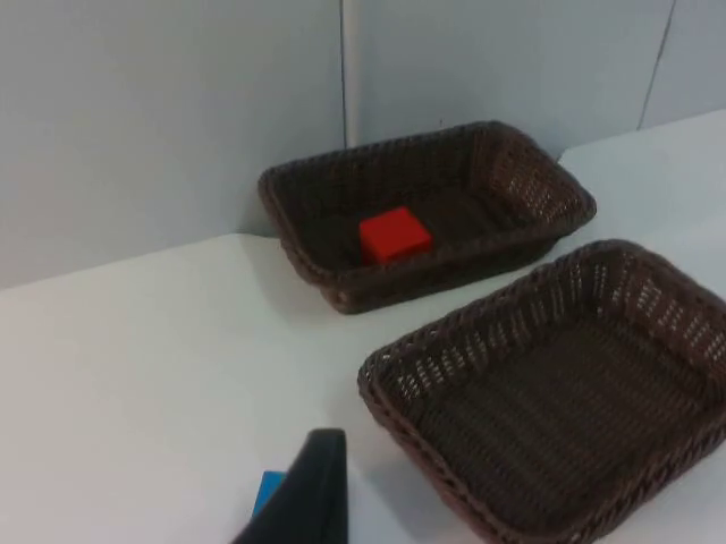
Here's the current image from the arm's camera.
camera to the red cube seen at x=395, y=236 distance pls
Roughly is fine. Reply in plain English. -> The z-distance from the camera to the red cube seen at x=395, y=236 is 62 cm.
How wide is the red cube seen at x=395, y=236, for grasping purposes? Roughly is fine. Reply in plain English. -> The breadth of the red cube seen at x=395, y=236 is about 6 cm.
